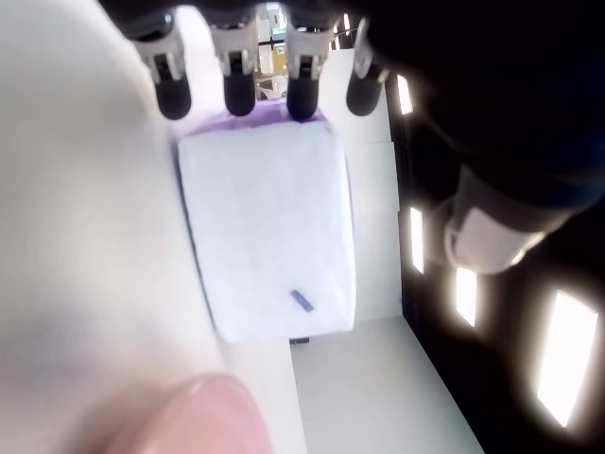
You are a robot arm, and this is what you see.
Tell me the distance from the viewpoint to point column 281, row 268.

17.3 cm

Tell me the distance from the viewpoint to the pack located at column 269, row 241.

16.8 cm

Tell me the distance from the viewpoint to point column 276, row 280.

17.5 cm

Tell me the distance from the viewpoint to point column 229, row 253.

17.0 cm

